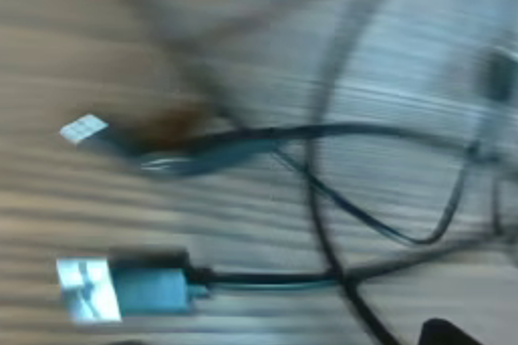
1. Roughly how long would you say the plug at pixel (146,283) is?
5.0 cm
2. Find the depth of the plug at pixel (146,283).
23.0 cm
